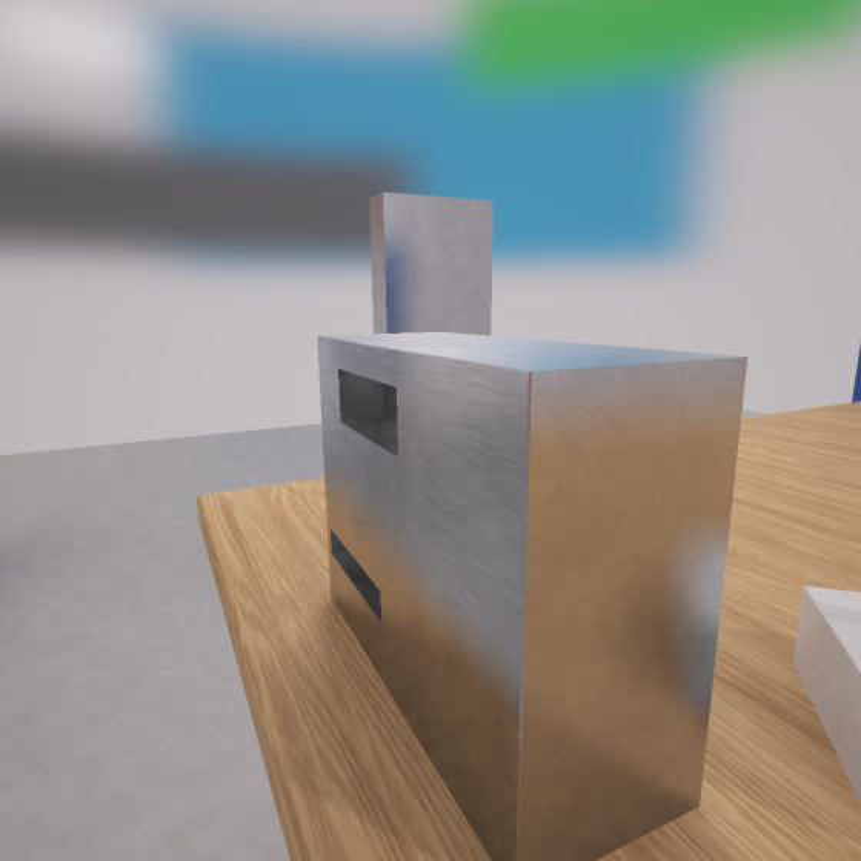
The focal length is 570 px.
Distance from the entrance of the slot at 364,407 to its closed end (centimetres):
2.3
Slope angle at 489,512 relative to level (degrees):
90
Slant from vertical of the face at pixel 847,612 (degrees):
90
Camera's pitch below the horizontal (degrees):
12
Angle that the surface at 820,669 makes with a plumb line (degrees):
0
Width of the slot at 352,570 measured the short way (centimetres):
1.6
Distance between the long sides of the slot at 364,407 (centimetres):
2.7
